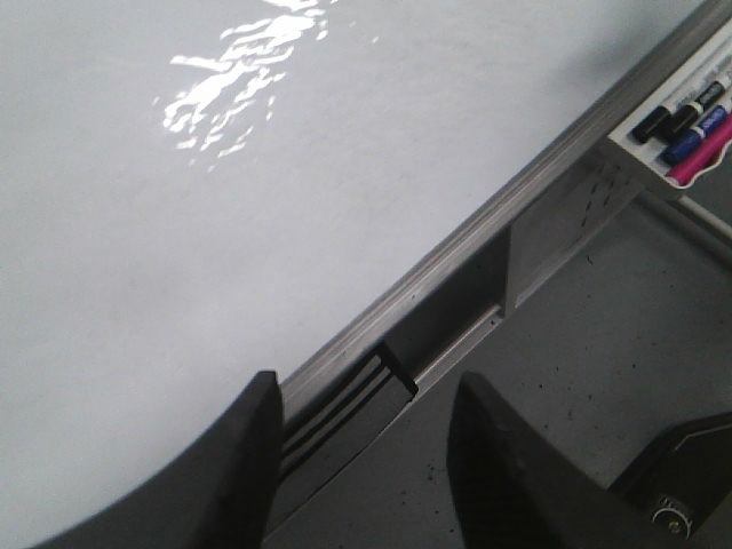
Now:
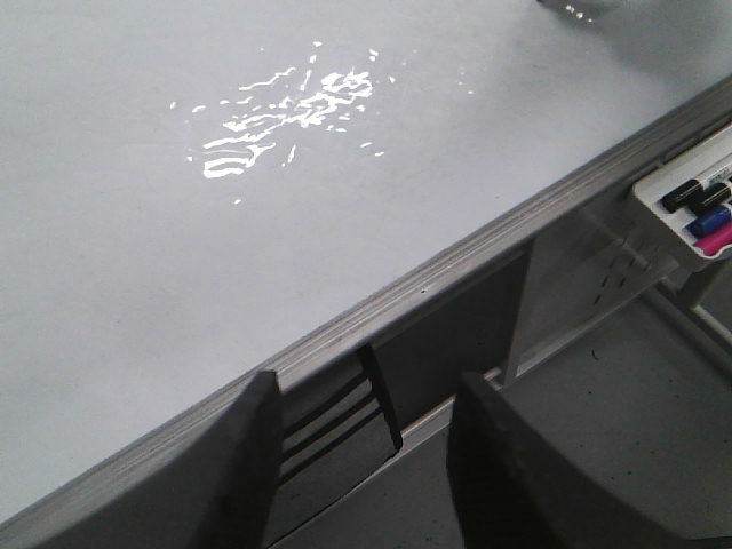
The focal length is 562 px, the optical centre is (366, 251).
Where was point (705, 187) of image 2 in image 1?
[673, 112]
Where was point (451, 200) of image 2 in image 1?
[426, 207]
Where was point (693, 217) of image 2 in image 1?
[665, 145]
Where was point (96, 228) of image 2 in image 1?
[100, 311]
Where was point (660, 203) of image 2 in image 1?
[631, 134]
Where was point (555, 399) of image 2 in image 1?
[556, 308]
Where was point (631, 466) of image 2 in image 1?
[634, 358]
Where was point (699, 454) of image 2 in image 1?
[697, 337]
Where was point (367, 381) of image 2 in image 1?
[376, 356]
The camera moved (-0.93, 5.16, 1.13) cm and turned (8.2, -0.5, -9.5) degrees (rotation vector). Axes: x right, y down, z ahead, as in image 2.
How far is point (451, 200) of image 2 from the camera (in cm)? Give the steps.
Same point in image 1: (426, 207)
Lens distortion: small
Without the rotation = (426, 207) rotated by (-8.2, 0.5, 9.5) degrees = (431, 298)
Shift in y = 298 - 200 = 98 px
Pixels from centre = 298 - 251 = 47 px
Depth = (focal length * move down - pixels from centre * move ahead) / shift = (562 * 5.16 - 47 * 1.13) / 98 = (2899.92 - 53.11) / 98 = 2846.81 / 98 = 29.0 cm
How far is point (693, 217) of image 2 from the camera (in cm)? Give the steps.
Same point in image 1: (665, 145)
Lens distortion: small
Without the rotation = (665, 145) rotated by (-8.2, 0.5, 9.5) degrees = (675, 277)
Shift in y = 277 - 217 = 60 px
Pixels from centre = 277 - 251 = 26 px
Depth = (focal length * move down - pixels from centre * move ahead) / shift = (562 * 5.16 - 26 * 1.13) / 60 = (2899.92 - 29.38) / 60 = 2870.54 / 60 = 47.8 cm
